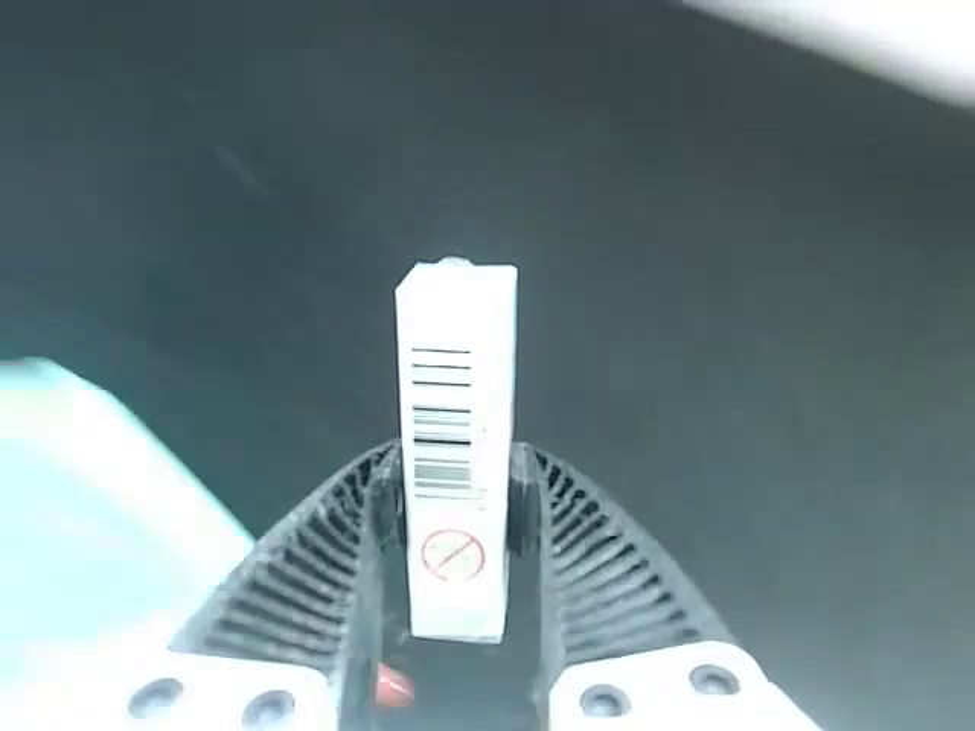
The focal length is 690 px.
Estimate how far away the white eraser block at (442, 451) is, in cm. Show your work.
Actual size ≈ 1.8 cm
Endpoints: (400, 450), (507, 453)
Size in pixels = √((507 − 400)² + (453 − 450)²) = 107 px
Distance from the camera = focal length × actual size ÷ size in pixels = 690 × 1.8 ÷ 107 = 11.6 cm
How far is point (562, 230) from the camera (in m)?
0.371
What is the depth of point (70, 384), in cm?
33.1
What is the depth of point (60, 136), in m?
0.378
